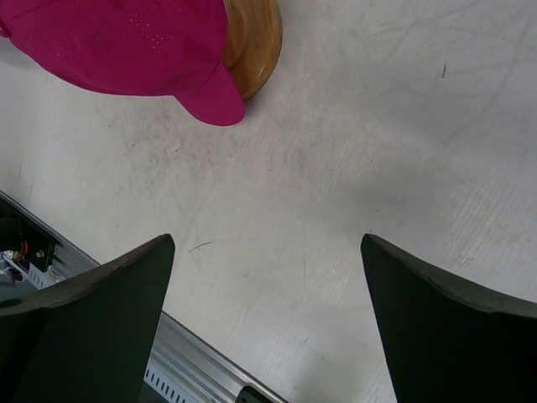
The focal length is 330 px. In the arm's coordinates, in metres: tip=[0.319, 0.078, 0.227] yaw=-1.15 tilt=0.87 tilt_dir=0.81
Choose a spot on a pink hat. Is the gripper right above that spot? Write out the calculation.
Pink hat: at (144, 48)
Going straight down, the gripper lands at: (354, 204)
Gap right in the image: about -0.113 m
Gap up in the image: about 0.120 m
Image right, in the arm's axes = (cos(yaw), sin(yaw)) = (cos(-1.15), sin(-1.15)) = (0.408, -0.913)
Image up, in the arm's axes = (-sin(yaw), cos(yaw)) = (0.913, 0.408)
Move = gap right * image right + gap up * image up = -0.113 * (0.408, -0.913) + 0.120 * (0.913, 0.408) = (0.063, 0.152) m
Target = tip + move = (0.319, 0.078) + (0.063, 0.152) = (0.382, 0.230) m
Distance to move = sqrt(0.063^2 + 0.152^2) = 0.165 m
Lined up (within 0.02 m)? 0.165 >= 0.02, so no
